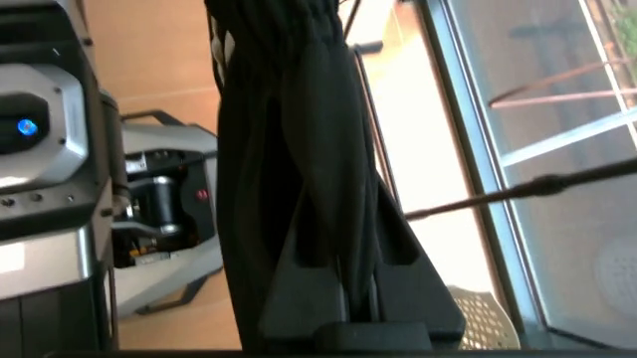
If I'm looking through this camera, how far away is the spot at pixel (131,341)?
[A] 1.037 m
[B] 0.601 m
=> A
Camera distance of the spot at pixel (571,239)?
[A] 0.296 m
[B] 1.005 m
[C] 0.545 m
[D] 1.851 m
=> B
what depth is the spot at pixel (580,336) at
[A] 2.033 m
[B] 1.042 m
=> B
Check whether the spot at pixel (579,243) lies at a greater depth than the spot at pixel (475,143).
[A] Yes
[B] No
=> B
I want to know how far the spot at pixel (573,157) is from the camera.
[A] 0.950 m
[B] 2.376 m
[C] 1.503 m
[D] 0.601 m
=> A
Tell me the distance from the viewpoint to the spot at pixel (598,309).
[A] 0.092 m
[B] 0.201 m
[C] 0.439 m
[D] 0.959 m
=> D
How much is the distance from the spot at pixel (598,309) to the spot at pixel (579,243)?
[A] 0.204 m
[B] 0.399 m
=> A
